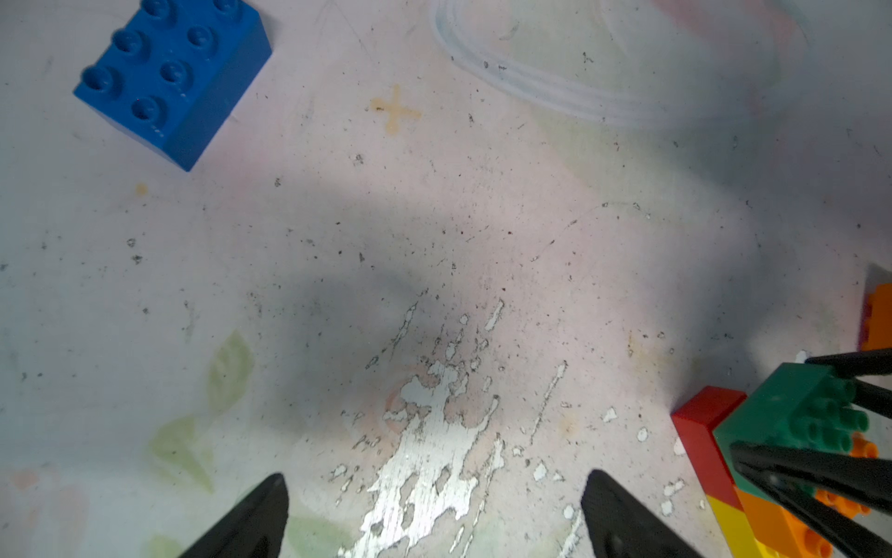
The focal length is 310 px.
> Does nudging the blue studded plastic brick located at (172, 76) on its right side, as the camera sees it, move it farther or closer, relative to the green brick located at (797, 411)?
farther
> Is the blue studded plastic brick located at (172, 76) more or less of a hazard to an arm working on the right side of the view than to one on the left?
less
> Suppose the photo is turned upside down. Does the blue studded plastic brick located at (172, 76) end up nearer the top than the green brick located at (797, 411)?
no
